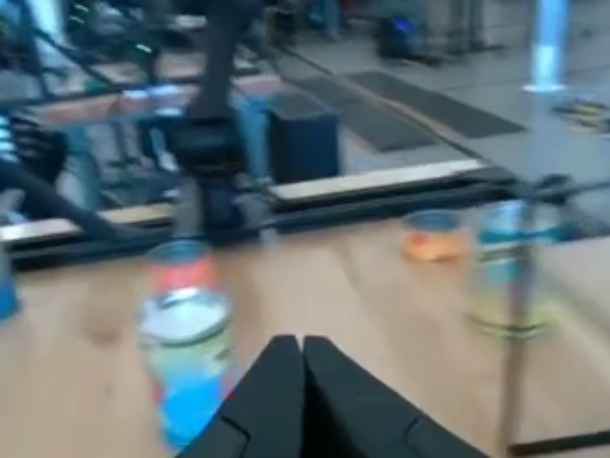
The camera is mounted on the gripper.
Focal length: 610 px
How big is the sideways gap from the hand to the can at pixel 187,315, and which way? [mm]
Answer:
Left 42 millimeters
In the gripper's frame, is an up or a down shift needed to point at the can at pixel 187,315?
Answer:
Down
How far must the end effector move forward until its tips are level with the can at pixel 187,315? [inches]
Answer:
Around 11.2 inches
